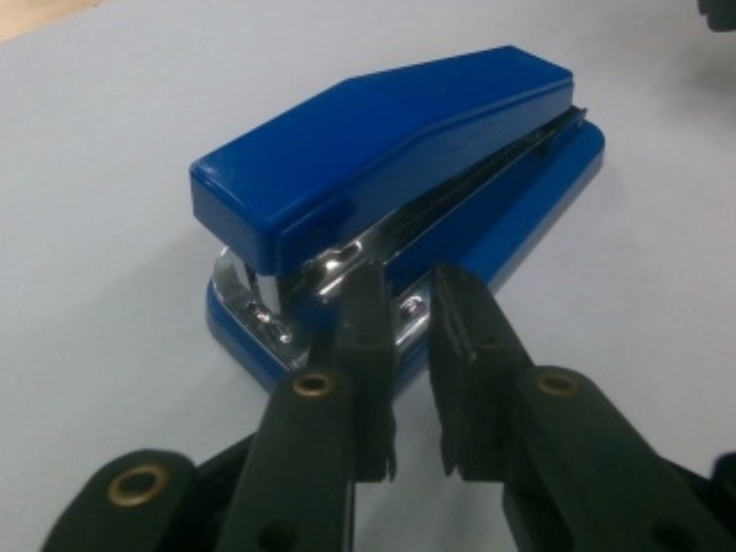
line length the stapler at (387, 148) to point (431, 470) ... 72 mm
the stapler at (387, 148) camera distance ... 94 mm
distant one of point (686, 412), point (541, 440) ... Point (686, 412)
point (445, 339) depth (from camera) ... 86 mm
